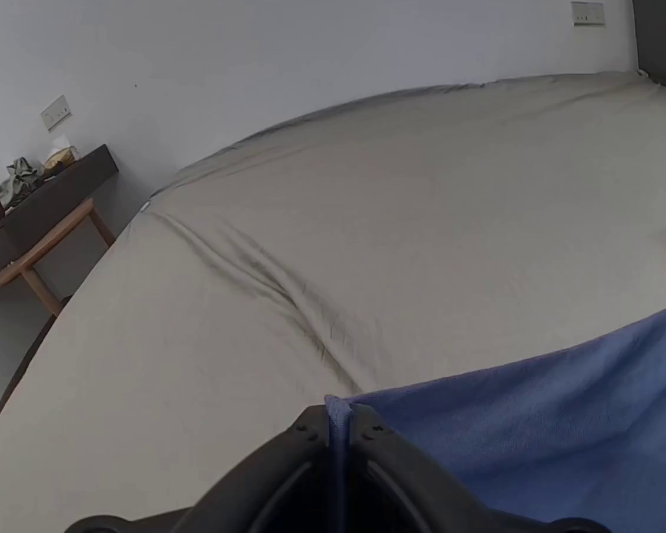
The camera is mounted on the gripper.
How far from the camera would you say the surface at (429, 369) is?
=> Approximately 26.7 cm
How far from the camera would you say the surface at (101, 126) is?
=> Approximately 109.2 cm
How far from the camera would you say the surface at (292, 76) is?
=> Approximately 103.7 cm
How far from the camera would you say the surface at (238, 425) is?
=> Approximately 27.6 cm
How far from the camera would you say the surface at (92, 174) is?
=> Approximately 106.0 cm
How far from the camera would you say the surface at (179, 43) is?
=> Approximately 93.1 cm
